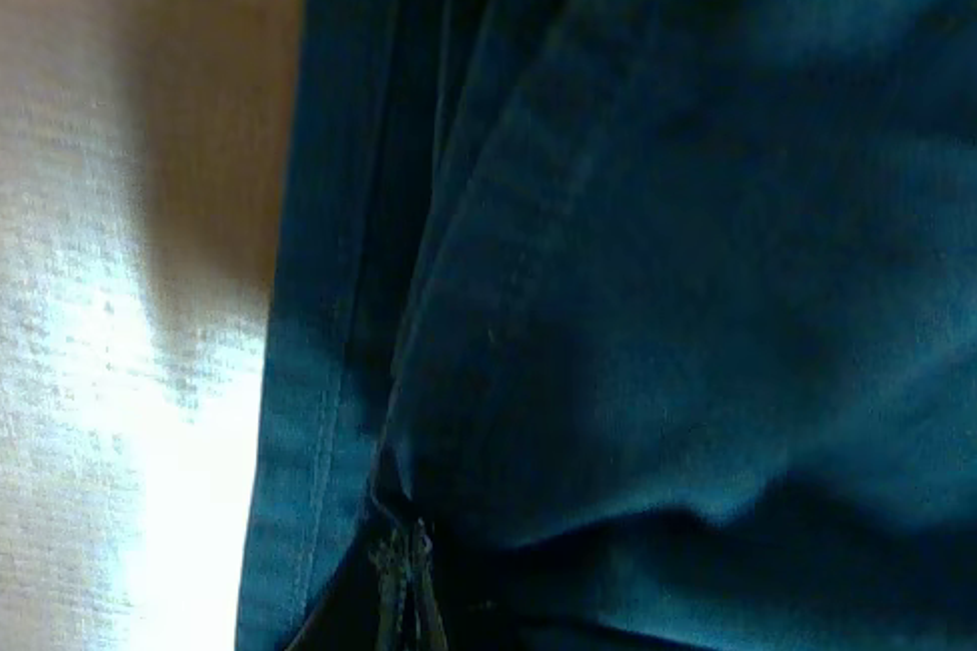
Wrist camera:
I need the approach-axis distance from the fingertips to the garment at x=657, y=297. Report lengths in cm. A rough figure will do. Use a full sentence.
The forward offset of the garment at x=657, y=297 from the gripper's fingertips along the gripper's pointing direction is 3 centimeters.
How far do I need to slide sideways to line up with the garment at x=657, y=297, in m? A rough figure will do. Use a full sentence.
The arm's lateral step to align the jaws with the garment at x=657, y=297 is 0.05 meters right.
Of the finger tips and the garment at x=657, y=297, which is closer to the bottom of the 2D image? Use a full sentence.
The finger tips are nearer the bottom of the 2D image than the garment at x=657, y=297.
